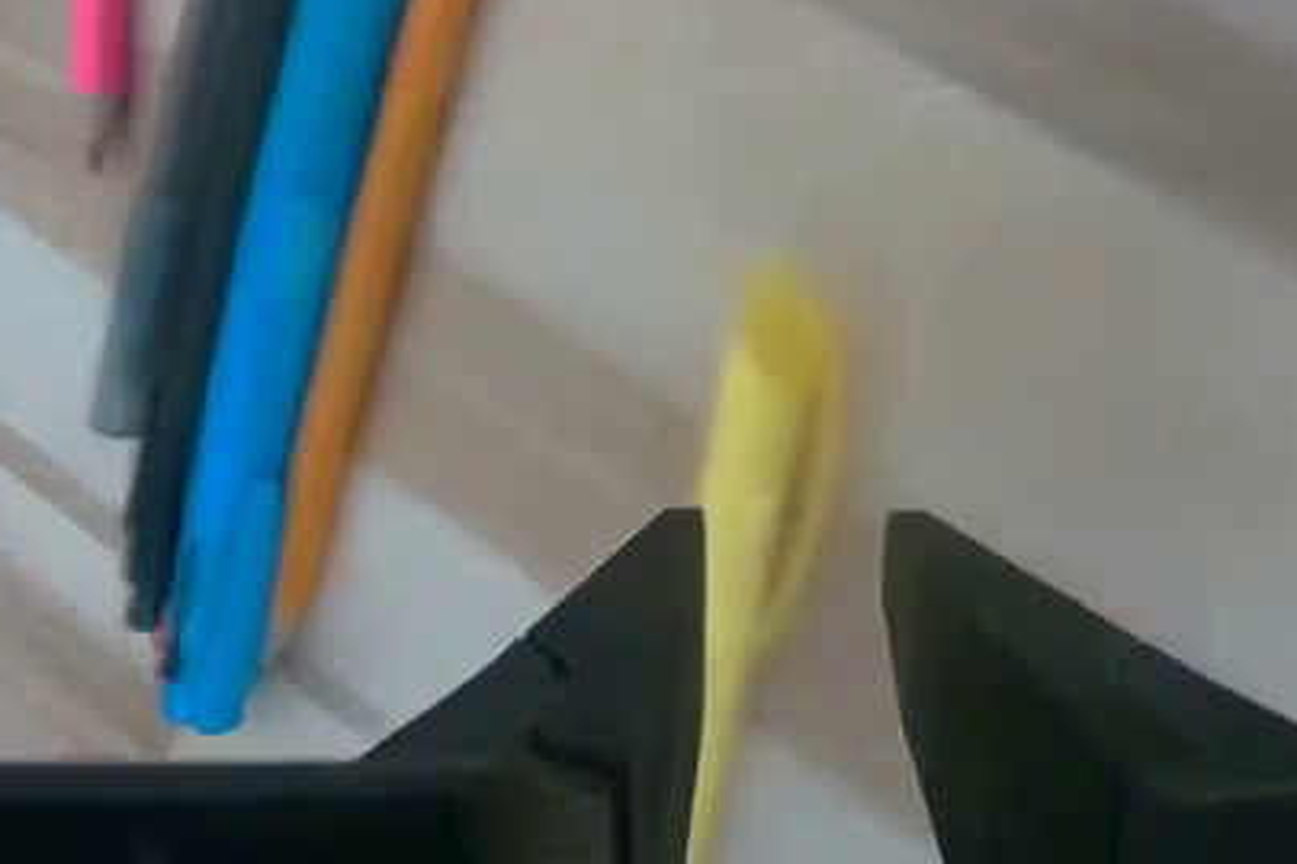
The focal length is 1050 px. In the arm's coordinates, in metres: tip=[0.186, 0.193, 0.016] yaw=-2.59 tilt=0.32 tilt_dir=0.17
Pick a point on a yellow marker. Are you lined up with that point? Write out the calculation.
Yellow marker: at (762, 480)
Spot straight below the gripper: (850, 456)
Gap right in the image ≈ -0.011 m
Gap up in the image ≈ -0.003 m
Image right, in the arm's axes = (cos(yaw), sin(yaw)) = (cos(-2.59), sin(-2.59)) = (-0.852, -0.524)
Image up, in the arm's axes = (-sin(yaw), cos(yaw)) = (0.524, -0.852)
Move = gap right * image right + gap up * image up = -0.011 * (-0.852, -0.524) + (-0.003) * (0.524, -0.852) = (0.008, 0.008) m
Target = tip + move = (0.186, 0.193) + (0.008, 0.008) = (0.194, 0.201) m
Length of the move = sqrt(0.008^2 + 0.008^2) = 0.011 m
Lined up (within 0.02 m)? 0.011 < 0.02, so yes
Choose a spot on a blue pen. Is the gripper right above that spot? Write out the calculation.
Blue pen: at (287, 297)
Spot straight below the gripper: (850, 456)
Gap right in the image ≈ -0.079 m
Gap up in the image ≈ 0.018 m
Image right, in the arm's axes = (cos(yaw), sin(yaw)) = (cos(-2.59), sin(-2.59)) = (-0.852, -0.524)
Image up, in the arm's axes = (-sin(yaw), cos(yaw)) = (0.524, -0.852)
Move = gap right * image right + gap up * image up = -0.079 * (-0.852, -0.524) + 0.018 * (0.524, -0.852) = (0.077, 0.026) m
Target = tip + move = (0.186, 0.193) + (0.077, 0.026) = (0.263, 0.219) m
Length of the move = sqrt(0.077^2 + 0.026^2) = 0.081 m
Lined up (within 0.02 m)? 0.081 >= 0.02, so no
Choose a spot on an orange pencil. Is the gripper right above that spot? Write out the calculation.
Orange pencil: at (412, 152)
Spot straight below the gripper: (850, 456)
Gap right in the image ≈ -0.062 m
Gap up in the image ≈ 0.038 m
Image right, in the arm's axes = (cos(yaw), sin(yaw)) = (cos(-2.59), sin(-2.59)) = (-0.852, -0.524)
Image up, in the arm's axes = (-sin(yaw), cos(yaw)) = (0.524, -0.852)
Move = gap right * image right + gap up * image up = -0.062 * (-0.852, -0.524) + 0.038 * (0.524, -0.852) = (0.073, 0.000) m
Target = tip + move = (0.186, 0.193) + (0.073, 0.000) = (0.259, 0.193) m
Length of the move = sqrt(0.073^2 + 0.000^2) = 0.073 m
Lined up (within 0.02 m)? 0.073 >= 0.02, so no
